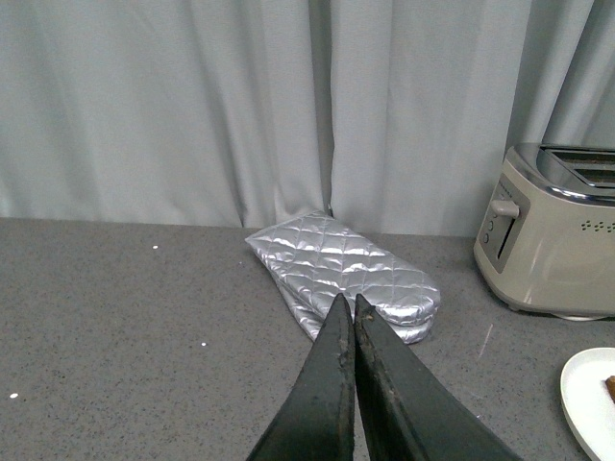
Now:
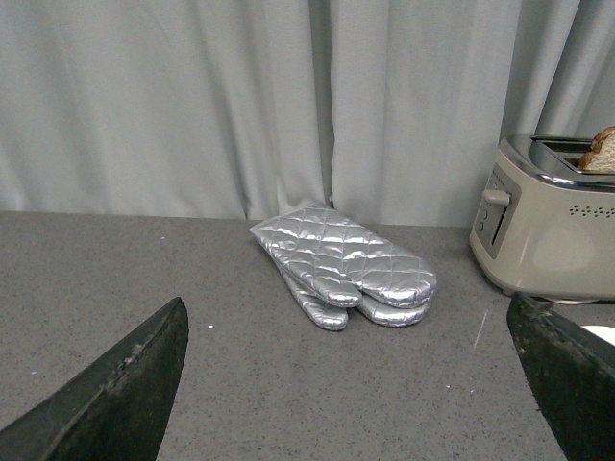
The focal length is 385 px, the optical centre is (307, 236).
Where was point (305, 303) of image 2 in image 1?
[302, 319]
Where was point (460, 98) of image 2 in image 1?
[466, 104]
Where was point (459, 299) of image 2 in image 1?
[463, 314]
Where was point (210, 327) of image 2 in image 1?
[203, 344]
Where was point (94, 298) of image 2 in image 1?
[82, 312]
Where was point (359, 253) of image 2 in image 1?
[360, 265]
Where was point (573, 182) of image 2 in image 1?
[585, 196]
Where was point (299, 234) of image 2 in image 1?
[297, 245]
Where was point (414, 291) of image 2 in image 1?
[417, 308]
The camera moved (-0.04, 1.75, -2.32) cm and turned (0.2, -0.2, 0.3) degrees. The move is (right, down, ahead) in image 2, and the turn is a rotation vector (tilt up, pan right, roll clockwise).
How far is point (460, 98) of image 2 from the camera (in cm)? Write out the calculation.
Same point in image 1: (466, 104)
Lens distortion: small
Corrected for the turn = (466, 104) rotated by (-0.2, 0.2, -0.3) degrees = (467, 104)
Shift in x = 467 - 460 = 7 px, too small to triangulate
Estimated depth ≈ 56.2 cm
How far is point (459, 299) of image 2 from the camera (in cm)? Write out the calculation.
Same point in image 1: (463, 314)
Lens distortion: small
Corrected for the turn = (463, 314) rotated by (-0.2, 0.2, -0.3) degrees = (465, 315)
Shift in y = 315 - 299 = 16 px
Pixels from centre = 315 - 236 = 79 px
Depth = (focal length · move down - pixels from centre · move ahead) / shift = (385 · 1.75 - 79 · (-2.32)) / 16 = (673.75 - (-183.28)) / 16 = 857.03 / 16 = 53.6 cm
